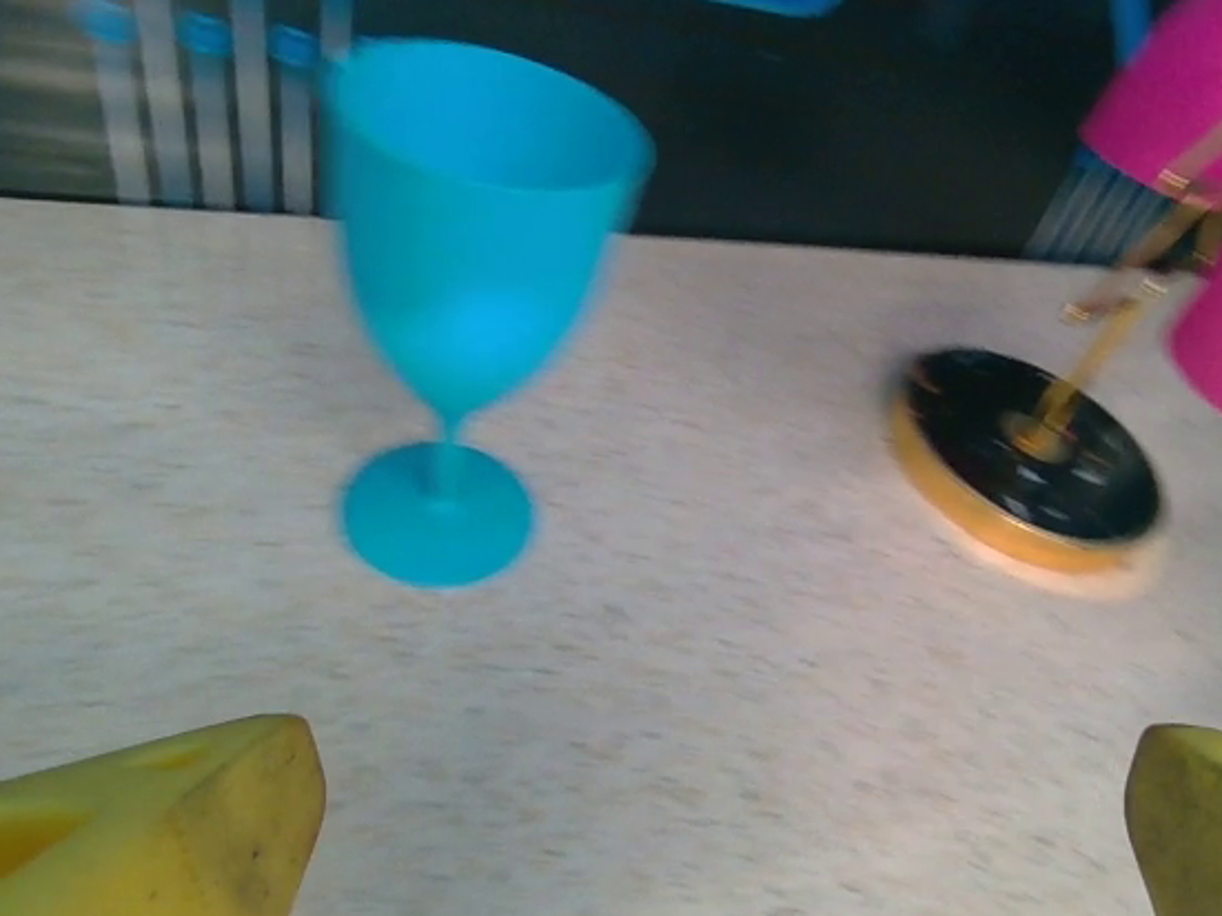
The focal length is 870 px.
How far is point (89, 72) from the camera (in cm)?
38.4
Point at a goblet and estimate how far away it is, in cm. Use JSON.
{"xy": [466, 298], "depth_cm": 22.7}
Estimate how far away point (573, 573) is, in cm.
33.9
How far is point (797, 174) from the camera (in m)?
0.56
